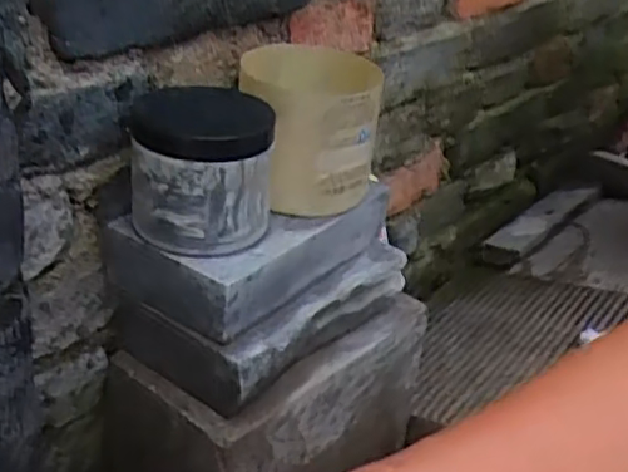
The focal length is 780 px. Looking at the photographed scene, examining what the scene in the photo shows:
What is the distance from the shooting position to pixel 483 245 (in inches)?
40.82

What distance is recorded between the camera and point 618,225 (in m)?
1.062

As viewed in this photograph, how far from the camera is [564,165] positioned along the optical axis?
1168mm

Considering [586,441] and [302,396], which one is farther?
[302,396]

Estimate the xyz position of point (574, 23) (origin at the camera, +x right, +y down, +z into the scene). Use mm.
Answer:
(356, -290, 1055)

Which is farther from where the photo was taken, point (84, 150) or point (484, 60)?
point (484, 60)

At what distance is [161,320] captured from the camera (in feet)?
1.733

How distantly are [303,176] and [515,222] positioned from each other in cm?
59.0

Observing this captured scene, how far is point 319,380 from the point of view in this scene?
1.842 ft

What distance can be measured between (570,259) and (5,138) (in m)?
0.758

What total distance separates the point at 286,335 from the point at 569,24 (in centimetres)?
72.3

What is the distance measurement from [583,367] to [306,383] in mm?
271

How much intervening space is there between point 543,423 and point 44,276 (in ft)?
1.129

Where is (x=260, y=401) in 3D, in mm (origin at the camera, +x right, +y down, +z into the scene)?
(-36, 110, 523)

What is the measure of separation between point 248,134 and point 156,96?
0.291ft

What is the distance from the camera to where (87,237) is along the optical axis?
1.751 ft

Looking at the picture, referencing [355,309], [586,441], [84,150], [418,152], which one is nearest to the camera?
[586,441]

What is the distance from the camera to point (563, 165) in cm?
116.6

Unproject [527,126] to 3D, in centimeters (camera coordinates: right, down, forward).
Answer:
(28.8, -14.8, 104.9)

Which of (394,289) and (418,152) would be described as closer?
(394,289)

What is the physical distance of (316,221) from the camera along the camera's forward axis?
559 millimetres

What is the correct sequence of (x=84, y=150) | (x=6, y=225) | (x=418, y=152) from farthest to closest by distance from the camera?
(x=418, y=152), (x=84, y=150), (x=6, y=225)

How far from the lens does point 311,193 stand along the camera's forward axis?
55.5 centimetres
